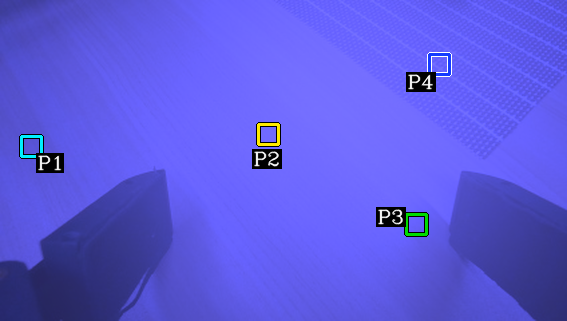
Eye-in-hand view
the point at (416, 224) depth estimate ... 9.8 centimeters
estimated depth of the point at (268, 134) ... 11.4 centimeters
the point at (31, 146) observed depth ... 11.2 centimeters
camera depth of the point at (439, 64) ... 12.9 centimeters
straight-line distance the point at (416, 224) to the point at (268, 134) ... 6.2 centimeters
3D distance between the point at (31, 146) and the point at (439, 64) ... 17.3 centimeters
